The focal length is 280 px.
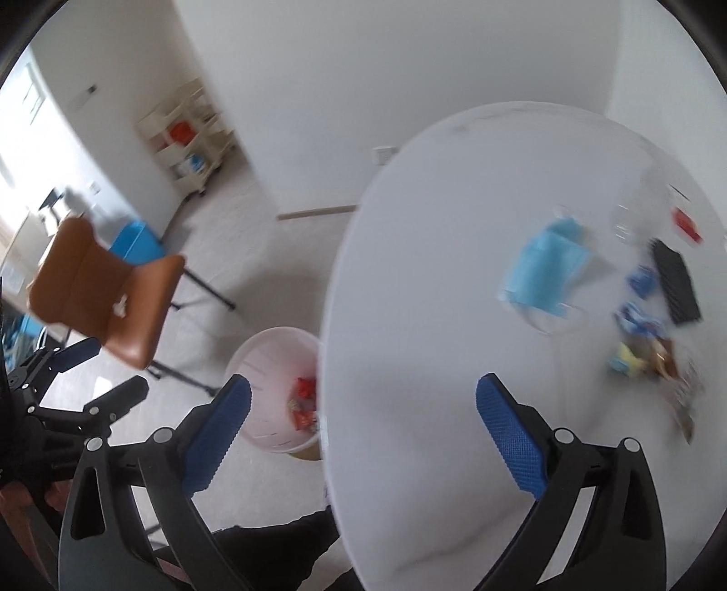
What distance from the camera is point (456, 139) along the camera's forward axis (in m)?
0.433

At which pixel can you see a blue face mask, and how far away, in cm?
[543,268], 25.4 cm

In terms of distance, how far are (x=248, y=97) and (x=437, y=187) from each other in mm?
991

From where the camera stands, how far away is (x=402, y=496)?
205 millimetres

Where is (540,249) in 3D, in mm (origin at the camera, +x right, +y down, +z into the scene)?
(192, -53, 256)

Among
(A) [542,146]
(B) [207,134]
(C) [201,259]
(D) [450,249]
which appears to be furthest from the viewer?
(B) [207,134]

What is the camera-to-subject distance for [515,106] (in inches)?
19.23

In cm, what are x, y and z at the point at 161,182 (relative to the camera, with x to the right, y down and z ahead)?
(-156.1, -89.6, 161.9)

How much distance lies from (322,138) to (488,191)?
95.6 centimetres

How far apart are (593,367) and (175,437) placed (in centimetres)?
34.5

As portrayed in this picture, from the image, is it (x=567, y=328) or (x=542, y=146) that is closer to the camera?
(x=567, y=328)

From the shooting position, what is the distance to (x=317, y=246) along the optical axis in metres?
1.387

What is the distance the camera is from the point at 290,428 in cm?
66.3

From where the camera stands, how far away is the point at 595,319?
24.3 centimetres

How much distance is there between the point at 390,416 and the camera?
0.804ft

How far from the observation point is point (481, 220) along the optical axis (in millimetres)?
336

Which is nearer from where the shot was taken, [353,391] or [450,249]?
[353,391]

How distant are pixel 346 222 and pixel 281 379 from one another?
0.962 metres
